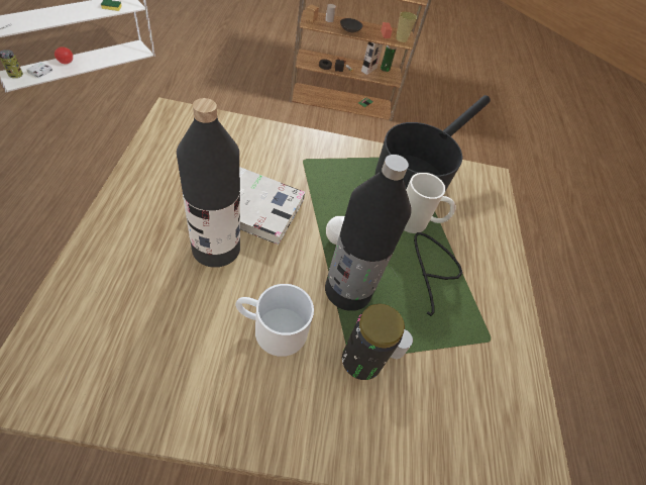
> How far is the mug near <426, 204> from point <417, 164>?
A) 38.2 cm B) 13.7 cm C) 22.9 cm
C) 22.9 cm
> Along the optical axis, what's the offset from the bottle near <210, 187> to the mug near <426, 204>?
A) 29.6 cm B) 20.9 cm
B) 20.9 cm
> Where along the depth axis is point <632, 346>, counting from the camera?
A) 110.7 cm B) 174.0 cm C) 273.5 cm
B) 174.0 cm
